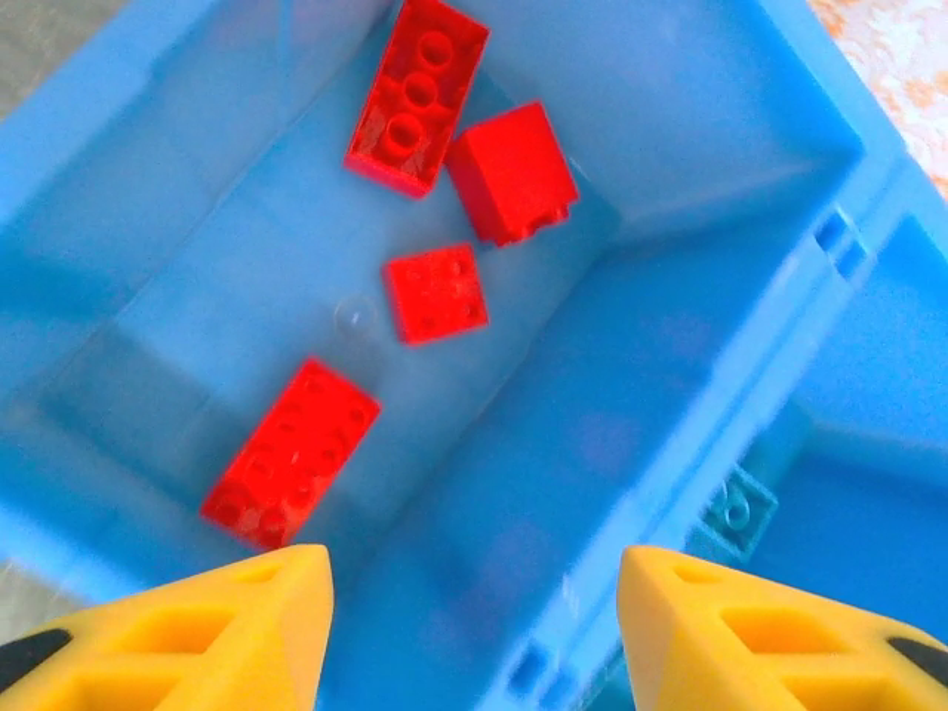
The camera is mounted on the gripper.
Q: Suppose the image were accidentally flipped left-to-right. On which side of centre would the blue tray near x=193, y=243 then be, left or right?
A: right
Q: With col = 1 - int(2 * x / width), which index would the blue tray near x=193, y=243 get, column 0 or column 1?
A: column 1
